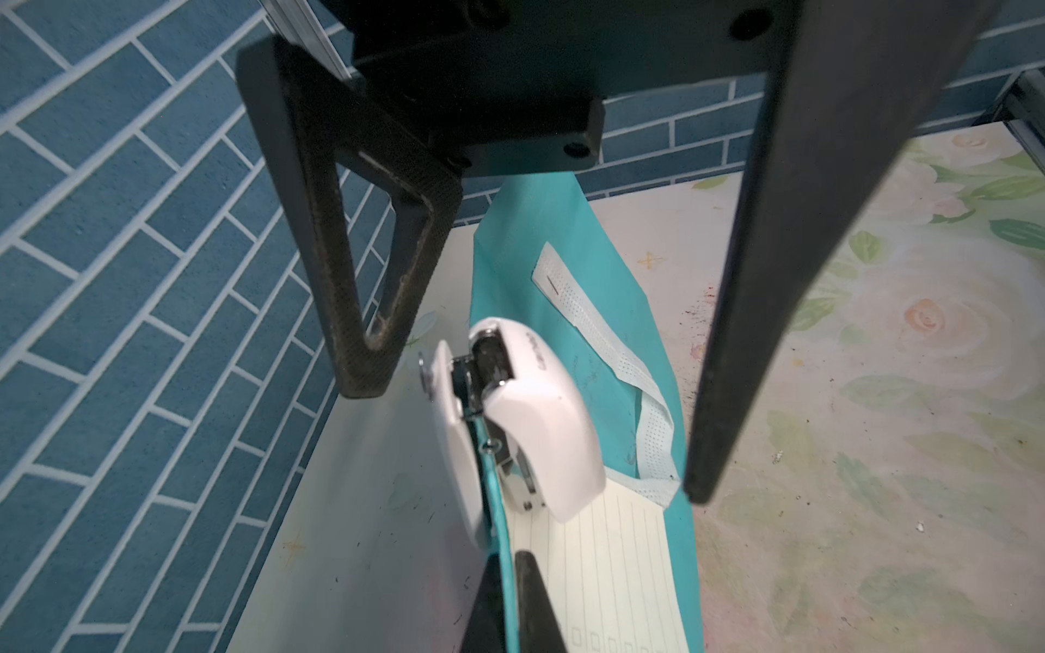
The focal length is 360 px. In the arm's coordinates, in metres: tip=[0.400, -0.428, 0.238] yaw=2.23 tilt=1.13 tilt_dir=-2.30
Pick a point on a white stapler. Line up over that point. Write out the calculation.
White stapler: pixel (509, 386)
Going straight down, the gripper lands at: (511, 557)
Offset right in the image ≈ 0.012 m
Offset up in the image ≈ 0.027 m
Image right, in the arm's axes = (cos(yaw), sin(yaw)) = (cos(2.23), sin(2.23)) = (-0.612, 0.790)
Image up, in the arm's axes = (-sin(yaw), cos(yaw)) = (-0.790, -0.612)
Move = offset right × image right + offset up × image up = 0.012 × (-0.612, 0.790) + 0.027 × (-0.790, -0.612) = (-0.029, -0.007) m
Goal = tip + move = (0.400, -0.428) + (-0.029, -0.007) = (0.371, -0.435) m
Distance to move = √((-0.029)² + (-0.007)²) = 0.030 m
Lined up to begin with (within 0.02 m)? 0.030 ≥ 0.02, so no
